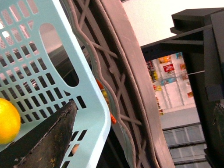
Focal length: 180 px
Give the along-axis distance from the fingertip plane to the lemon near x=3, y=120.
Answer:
About 113 millimetres along the axis.
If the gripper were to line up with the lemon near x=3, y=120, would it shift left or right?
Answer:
Should be left.
